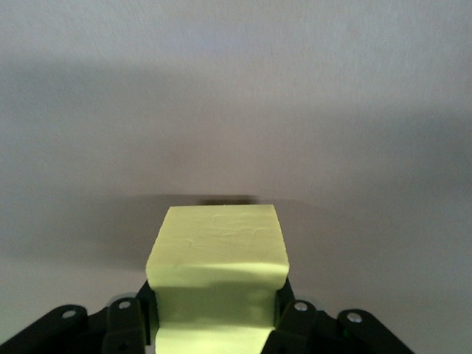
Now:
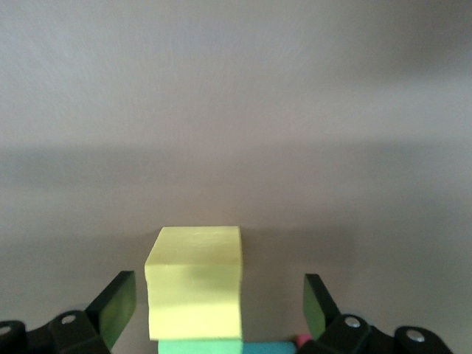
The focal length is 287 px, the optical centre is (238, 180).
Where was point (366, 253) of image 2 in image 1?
[407, 328]
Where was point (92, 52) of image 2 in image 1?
[154, 89]
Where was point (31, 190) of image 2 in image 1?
[68, 221]
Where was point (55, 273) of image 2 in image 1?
[84, 299]
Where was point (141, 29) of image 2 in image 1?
[215, 71]
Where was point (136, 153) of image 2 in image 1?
[186, 202]
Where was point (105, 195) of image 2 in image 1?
[145, 237]
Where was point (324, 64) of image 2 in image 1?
[420, 139]
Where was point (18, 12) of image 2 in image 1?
[76, 35]
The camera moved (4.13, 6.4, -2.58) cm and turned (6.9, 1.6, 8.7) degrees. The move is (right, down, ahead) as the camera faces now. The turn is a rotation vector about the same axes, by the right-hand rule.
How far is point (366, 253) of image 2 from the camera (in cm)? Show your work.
In image 1: (407, 328)
Lens distortion: small
With the camera's turn undone = (407, 328) rotated by (-6.9, -1.6, -8.7) degrees = (431, 343)
Shift in y = 343 - 253 = 90 px
Pixels from centre = 343 - 180 = 163 px
Depth = (focal length · move down - pixels from centre · move ahead) / shift = (287 · 6.4 - 163 · (-2.58)) / 90 = (1836.8 - (-420.54)) / 90 = 2257.34 / 90 = 25.1 cm
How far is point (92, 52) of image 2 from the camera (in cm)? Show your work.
In image 1: (154, 89)
Lens distortion: small
With the camera's turn undone = (154, 89) rotated by (-6.9, -1.6, -8.7) degrees = (138, 139)
Shift in y = 139 - 52 = 87 px
Pixels from centre = 139 - 180 = -41 px
Depth = (focal length · move down - pixels from centre · move ahead) / shift = (287 · 6.4 - (-41) · (-2.58)) / 87 = (1836.8 - 105.78) / 87 = 1731.02 / 87 = 19.9 cm
